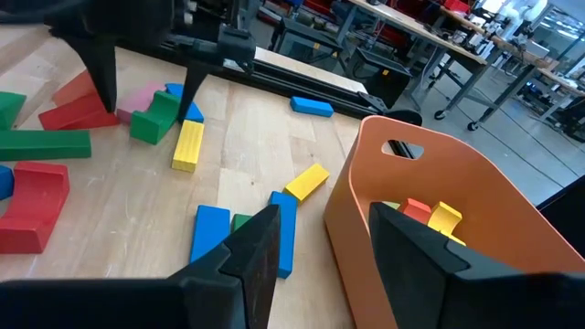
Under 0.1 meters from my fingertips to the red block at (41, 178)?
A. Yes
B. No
B
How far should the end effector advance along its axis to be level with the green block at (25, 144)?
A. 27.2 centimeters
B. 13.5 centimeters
B
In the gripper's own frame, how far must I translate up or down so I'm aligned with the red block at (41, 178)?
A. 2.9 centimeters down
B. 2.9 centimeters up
A
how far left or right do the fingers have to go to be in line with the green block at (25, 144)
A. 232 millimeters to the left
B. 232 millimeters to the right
A
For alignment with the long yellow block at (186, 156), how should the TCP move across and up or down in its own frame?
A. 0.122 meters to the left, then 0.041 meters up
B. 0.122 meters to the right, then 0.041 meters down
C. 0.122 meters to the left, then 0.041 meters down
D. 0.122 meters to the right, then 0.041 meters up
C
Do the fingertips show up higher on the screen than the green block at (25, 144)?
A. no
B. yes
A
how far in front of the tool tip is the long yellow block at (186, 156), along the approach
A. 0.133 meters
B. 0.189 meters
B
